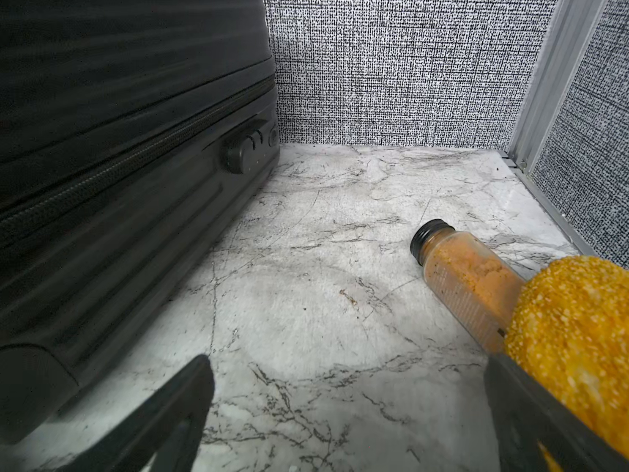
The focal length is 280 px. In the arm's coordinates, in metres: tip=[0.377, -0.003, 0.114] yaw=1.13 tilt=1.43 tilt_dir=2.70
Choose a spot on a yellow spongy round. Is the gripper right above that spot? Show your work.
Yellow spongy round: at (614, 352)
Spot straight below the gripper: below the picture
Error right in the picture ≈ 0.110 m
Error up in the picture ≈ 0.018 m
Picture right, in the arm's axes = (cos(yaw), sin(yaw)) = (cos(1.13), sin(1.13)) = (0.427, 0.904)
Picture up, in the arm's axes = (-sin(yaw), cos(yaw)) = (-0.904, 0.427)
Move = error right · picture right + error up · picture up = 0.110 · (0.427, 0.904) + 0.018 · (-0.904, 0.427) = (0.031, 0.107) m
New position = tip + move = (0.377, -0.003) + (0.031, 0.107) = (0.408, 0.104) m
Length of the move = √(0.031² + 0.107²) = 0.111 m
Lined up (within 0.02 m)? 0.111 ≥ 0.02, so no
